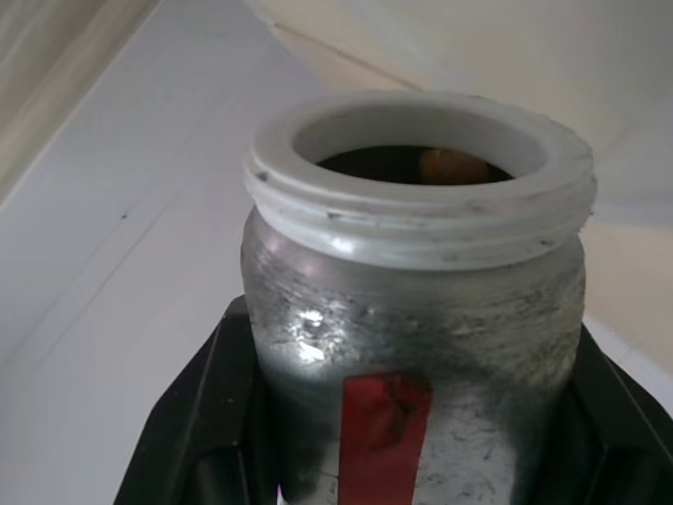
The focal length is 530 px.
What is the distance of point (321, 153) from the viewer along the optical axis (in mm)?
68

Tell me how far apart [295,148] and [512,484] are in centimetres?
5.1

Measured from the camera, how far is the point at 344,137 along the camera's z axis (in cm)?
6.9

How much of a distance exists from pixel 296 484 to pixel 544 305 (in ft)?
0.133

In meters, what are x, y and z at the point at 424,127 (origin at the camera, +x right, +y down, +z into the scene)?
(0.011, -0.016, 0.069)

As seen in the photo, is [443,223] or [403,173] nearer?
[443,223]

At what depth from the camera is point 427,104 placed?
0.068 meters

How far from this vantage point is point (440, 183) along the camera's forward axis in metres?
0.070

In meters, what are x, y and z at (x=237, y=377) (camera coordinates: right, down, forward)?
(-0.013, 0.016, 0.066)

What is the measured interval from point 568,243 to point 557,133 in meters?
0.014

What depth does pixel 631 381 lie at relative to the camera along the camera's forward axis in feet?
0.224

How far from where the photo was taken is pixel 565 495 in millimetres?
65

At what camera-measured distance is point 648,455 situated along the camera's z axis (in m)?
0.058

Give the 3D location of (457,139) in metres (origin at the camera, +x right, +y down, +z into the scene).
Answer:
(0.016, -0.015, 0.069)

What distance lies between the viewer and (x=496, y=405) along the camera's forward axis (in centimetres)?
6.0

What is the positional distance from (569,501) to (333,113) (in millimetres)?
58

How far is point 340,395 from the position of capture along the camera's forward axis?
60 millimetres
